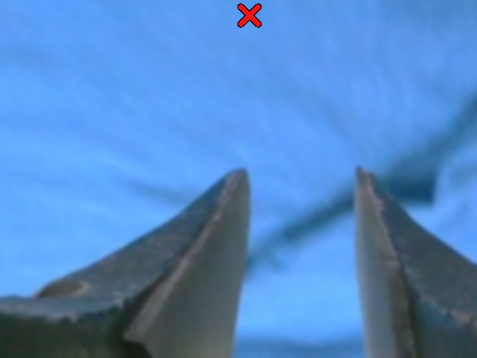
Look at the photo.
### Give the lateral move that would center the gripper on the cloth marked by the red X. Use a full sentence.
With respect to the gripper tips, the lateral displacement of the cloth marked by the red X is 21 millimeters to the left.

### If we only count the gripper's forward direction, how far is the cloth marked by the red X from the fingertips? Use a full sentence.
Depth-wise, along the approach, the cloth marked by the red X lies in front of the fingers by 79 millimeters.

